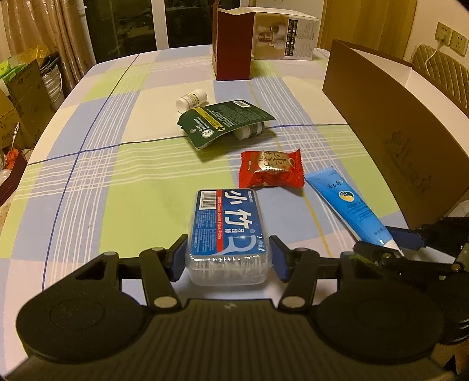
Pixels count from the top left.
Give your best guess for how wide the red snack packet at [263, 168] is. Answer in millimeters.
Roughly 37mm.
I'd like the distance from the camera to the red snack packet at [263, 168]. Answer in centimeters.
Roughly 21.9cm.
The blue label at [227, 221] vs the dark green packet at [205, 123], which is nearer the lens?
The blue label is the nearer one.
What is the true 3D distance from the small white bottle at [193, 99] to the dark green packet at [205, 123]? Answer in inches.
~3.1in
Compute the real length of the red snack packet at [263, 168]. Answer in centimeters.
Looks like 6.6cm.
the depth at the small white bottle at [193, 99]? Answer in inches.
Roughly 12.2in from the viewpoint.
